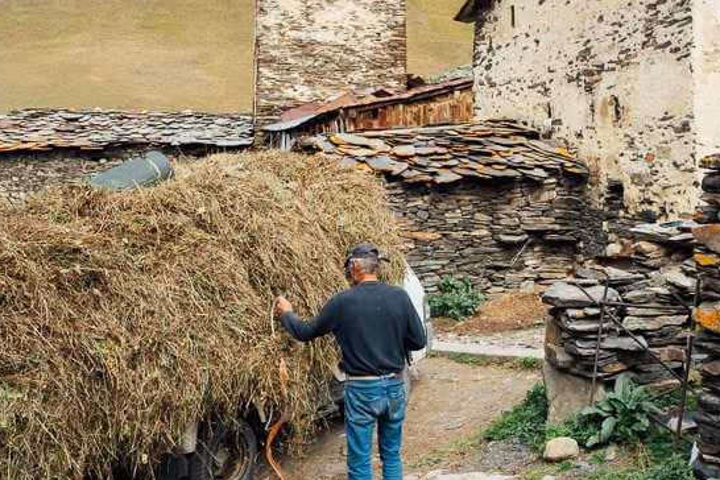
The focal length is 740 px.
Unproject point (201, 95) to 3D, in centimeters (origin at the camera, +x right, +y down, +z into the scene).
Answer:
(-873, -807, 4197)

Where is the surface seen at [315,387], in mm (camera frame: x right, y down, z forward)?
(-312, 1083, 5665)

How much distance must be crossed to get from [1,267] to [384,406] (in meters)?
2.21

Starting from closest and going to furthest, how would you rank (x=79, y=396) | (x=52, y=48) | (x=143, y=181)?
(x=79, y=396) → (x=143, y=181) → (x=52, y=48)

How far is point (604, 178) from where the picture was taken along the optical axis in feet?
36.6

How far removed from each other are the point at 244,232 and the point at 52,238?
1287 millimetres

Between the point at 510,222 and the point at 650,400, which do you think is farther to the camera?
the point at 510,222

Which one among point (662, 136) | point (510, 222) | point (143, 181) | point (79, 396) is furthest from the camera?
point (510, 222)

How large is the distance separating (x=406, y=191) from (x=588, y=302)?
5.95 metres

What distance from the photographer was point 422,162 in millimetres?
11502

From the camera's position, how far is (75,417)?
410 centimetres

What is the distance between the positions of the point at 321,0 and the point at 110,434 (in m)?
17.7

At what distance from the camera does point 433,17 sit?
58.6 meters

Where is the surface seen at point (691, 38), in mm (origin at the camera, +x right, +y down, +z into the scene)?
(4226, -2561, 8859)

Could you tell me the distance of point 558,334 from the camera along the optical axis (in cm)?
578

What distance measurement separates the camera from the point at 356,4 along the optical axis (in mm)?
20331

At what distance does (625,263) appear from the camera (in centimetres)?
687

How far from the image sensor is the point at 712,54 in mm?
8913

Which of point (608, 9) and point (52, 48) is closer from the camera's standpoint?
point (608, 9)

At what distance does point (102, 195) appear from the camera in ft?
17.1

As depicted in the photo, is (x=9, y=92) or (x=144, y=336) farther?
(x=9, y=92)

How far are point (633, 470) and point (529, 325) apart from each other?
603 cm

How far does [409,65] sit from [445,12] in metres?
16.0
